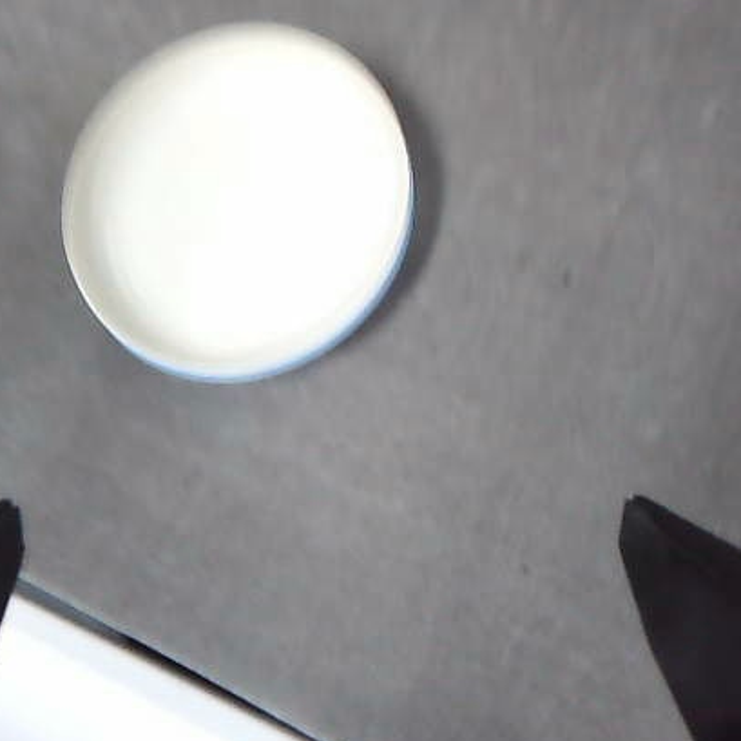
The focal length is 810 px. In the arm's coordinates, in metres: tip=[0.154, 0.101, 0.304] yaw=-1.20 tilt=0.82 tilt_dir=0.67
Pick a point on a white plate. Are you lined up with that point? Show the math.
White plate: at (238, 196)
Spot straight below the gripper: (503, 630)
Error right in the image ≈ -0.133 m
Error up in the image ≈ 0.238 m
Image right, in the arm's axes = (cos(yaw), sin(yaw)) = (cos(-1.20), sin(-1.20)) = (0.362, -0.932)
Image up, in the arm's axes = (-sin(yaw), cos(yaw)) = (0.932, 0.362)
Move = error right × image right + error up × image up = -0.133 × (0.362, -0.932) + 0.238 × (0.932, 0.362) = (0.174, 0.210) m
Target = tip + move = (0.154, 0.101) + (0.174, 0.210) = (0.328, 0.311) m
Distance to move = √(0.174² + 0.210²) = 0.273 m
Lined up (within 0.02 m)? 0.273 ≥ 0.02, so no
